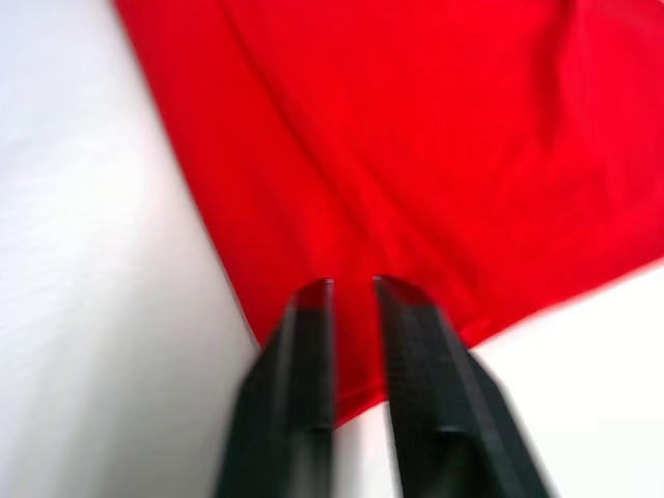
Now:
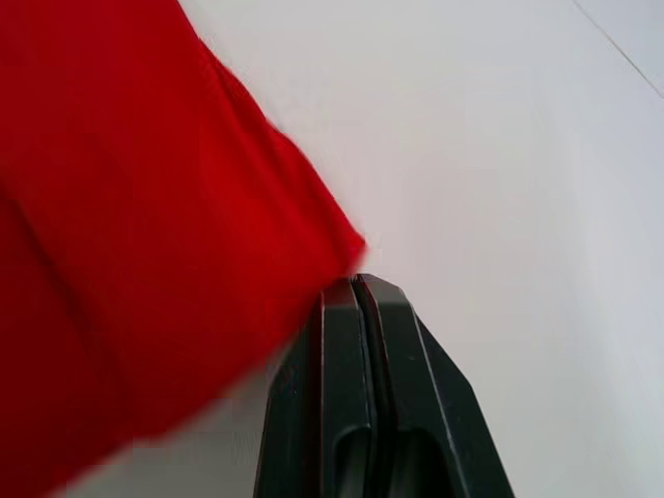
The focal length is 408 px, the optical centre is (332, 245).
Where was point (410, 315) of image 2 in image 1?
on the gripper
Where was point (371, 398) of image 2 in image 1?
on the gripper
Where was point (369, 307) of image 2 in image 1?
on the gripper
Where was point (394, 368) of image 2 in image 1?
on the gripper
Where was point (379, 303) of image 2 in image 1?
on the gripper
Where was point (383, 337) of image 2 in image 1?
on the gripper
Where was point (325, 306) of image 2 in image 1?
on the gripper
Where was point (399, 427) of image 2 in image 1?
on the gripper
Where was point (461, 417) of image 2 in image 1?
on the gripper
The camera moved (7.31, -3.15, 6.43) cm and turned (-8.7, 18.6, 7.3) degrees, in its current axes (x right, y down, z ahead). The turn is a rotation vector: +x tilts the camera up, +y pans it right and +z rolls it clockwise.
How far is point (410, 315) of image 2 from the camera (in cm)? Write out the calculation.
Same point in image 1: it moves with the camera, so can't triangulate
Depth by eye ≈ 7.0 cm
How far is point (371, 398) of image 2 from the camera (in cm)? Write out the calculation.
Same point in image 1: it moves with the camera, so can't triangulate
Depth by eye ≈ 6.0 cm
